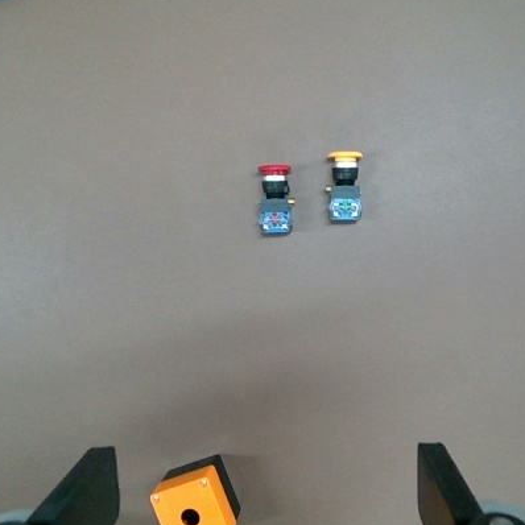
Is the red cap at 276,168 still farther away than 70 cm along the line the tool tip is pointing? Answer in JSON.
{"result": false}
